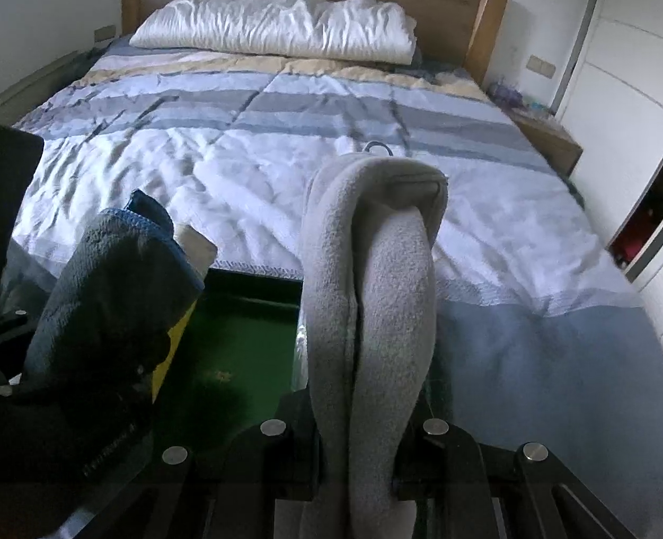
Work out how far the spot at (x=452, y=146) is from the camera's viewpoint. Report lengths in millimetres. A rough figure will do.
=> I'd estimate 566 millimetres.
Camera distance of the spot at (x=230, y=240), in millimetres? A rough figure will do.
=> Around 331 millimetres.
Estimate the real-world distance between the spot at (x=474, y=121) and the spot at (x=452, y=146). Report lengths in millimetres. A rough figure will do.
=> My estimate is 226 millimetres.
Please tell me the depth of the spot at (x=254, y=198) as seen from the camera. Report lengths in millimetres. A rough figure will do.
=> Roughly 379 millimetres.
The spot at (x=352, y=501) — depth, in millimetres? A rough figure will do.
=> Roughly 71 millimetres from the viewpoint.
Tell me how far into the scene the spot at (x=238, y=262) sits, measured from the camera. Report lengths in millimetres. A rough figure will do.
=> Approximately 313 millimetres.
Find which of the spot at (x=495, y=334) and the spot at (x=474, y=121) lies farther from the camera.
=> The spot at (x=474, y=121) sits farther back.
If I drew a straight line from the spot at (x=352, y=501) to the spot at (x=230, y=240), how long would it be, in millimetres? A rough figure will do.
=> About 296 millimetres, straight-line.
